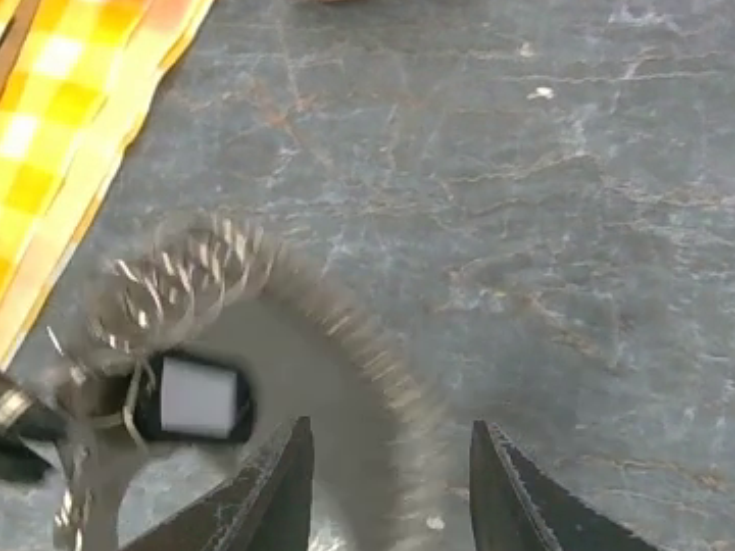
Give me the range from the camera to the spot at (280, 545).
Options: 320 mm | 185 mm | 62 mm | 107 mm
107 mm
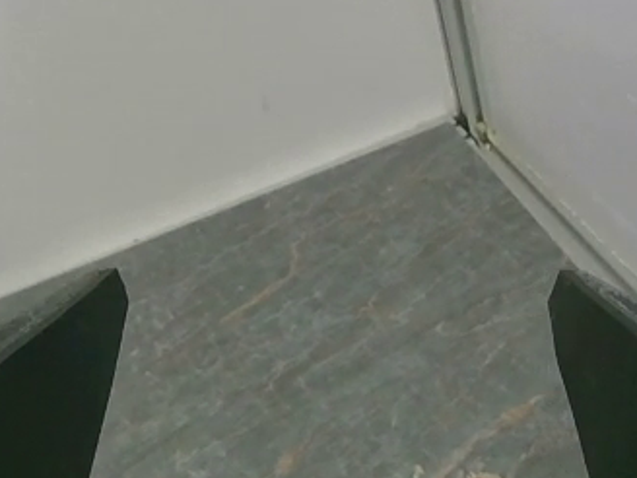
Give me the range from the camera to the spot at (459, 191).
Options: 338 mm | 725 mm
725 mm
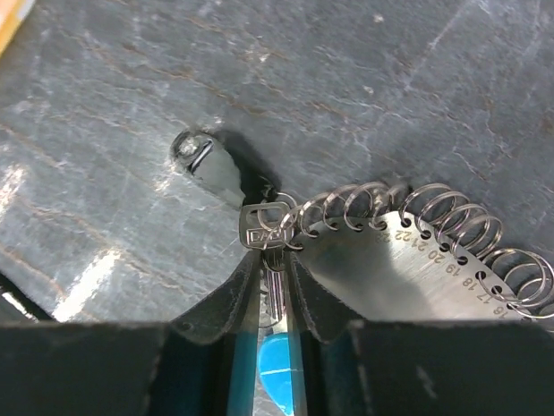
Give me the range from the camera to the spot at (242, 73).
Options: 304 mm | 145 mm | 637 mm
145 mm
